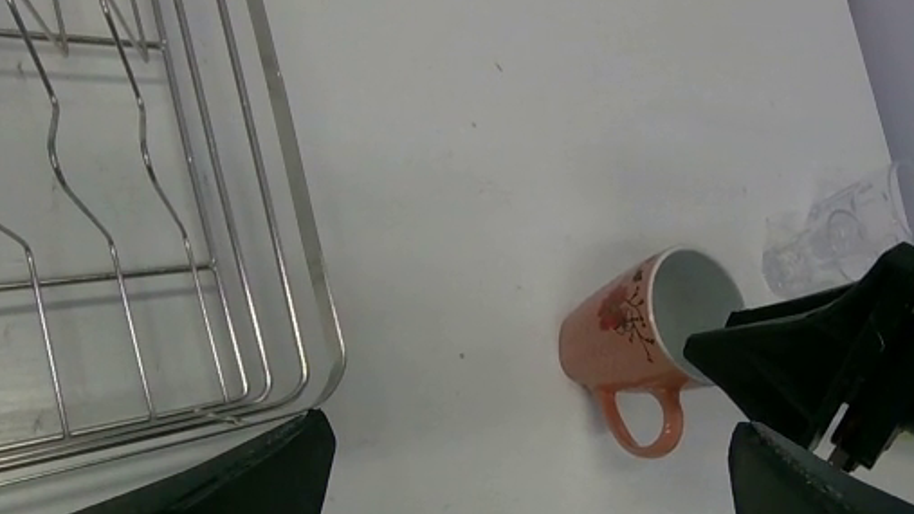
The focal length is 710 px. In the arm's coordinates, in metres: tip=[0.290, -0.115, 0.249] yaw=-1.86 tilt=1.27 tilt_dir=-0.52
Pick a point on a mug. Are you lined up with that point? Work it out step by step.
Mug: at (635, 336)
Where the gripper would land if it went straight down: (252, 509)
Gap right in the image ≈ 0.164 m
Gap up in the image ≈ 0.097 m
Image right, in the arm's axes = (cos(yaw), sin(yaw)) = (cos(-1.86), sin(-1.86)) = (-0.285, -0.958)
Image up, in the arm's axes = (-sin(yaw), cos(yaw)) = (0.958, -0.285)
Move = gap right × image right + gap up × image up = 0.164 × (-0.285, -0.958) + 0.097 × (0.958, -0.285) = (0.046, -0.185) m
New position = tip + move = (0.290, -0.115) + (0.046, -0.185) = (0.336, -0.300) m
Length of the move = √(0.046² + (-0.185)²) = 0.191 m
Lined up (within 0.02 m)? 0.191 ≥ 0.02, so no
